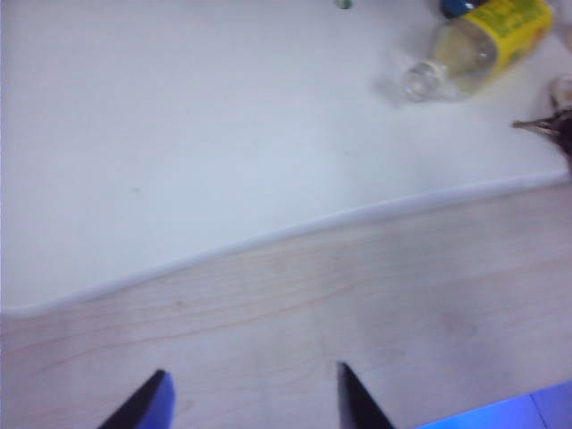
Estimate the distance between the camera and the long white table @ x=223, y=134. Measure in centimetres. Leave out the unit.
33.4
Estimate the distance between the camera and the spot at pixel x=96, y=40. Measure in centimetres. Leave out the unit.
37.0
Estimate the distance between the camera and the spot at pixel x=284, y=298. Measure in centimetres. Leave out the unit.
33.0
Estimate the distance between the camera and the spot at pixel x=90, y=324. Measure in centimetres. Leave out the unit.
30.5
